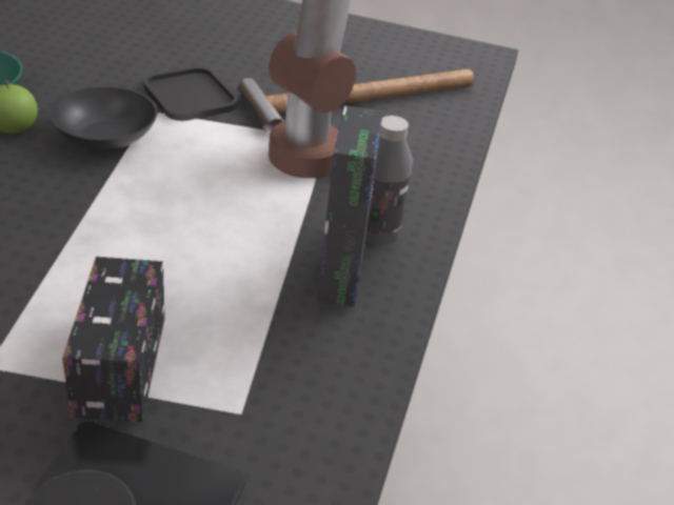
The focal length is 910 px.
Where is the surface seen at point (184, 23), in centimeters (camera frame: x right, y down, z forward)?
(-23.7, -35.6, 141.8)

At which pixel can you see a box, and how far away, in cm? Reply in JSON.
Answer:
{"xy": [115, 340], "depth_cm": 76.7}

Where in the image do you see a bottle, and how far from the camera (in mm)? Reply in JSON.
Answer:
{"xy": [390, 183], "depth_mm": 975}

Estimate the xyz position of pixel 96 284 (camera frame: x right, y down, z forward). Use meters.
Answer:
(-0.216, 0.029, 0.819)

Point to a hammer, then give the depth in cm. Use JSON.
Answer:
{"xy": [360, 93], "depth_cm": 125.7}

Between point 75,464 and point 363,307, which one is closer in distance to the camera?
point 75,464

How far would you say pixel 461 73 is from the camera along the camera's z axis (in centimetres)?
132.0

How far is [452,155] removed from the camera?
1.190 metres

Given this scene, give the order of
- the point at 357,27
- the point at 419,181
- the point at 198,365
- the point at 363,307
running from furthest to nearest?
the point at 357,27 → the point at 419,181 → the point at 363,307 → the point at 198,365

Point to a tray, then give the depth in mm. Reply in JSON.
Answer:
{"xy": [191, 94], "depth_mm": 1244}

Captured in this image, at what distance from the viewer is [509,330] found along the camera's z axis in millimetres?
1875

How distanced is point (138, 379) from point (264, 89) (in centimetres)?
61.8

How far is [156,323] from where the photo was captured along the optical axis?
839 millimetres

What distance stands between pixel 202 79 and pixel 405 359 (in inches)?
22.88

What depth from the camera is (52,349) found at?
0.855m

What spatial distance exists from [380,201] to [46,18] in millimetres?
699

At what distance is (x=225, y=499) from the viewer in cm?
73.4

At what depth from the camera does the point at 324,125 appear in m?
1.098

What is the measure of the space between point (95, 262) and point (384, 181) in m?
0.316

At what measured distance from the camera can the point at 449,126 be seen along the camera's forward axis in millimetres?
1247

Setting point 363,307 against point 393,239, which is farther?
point 393,239
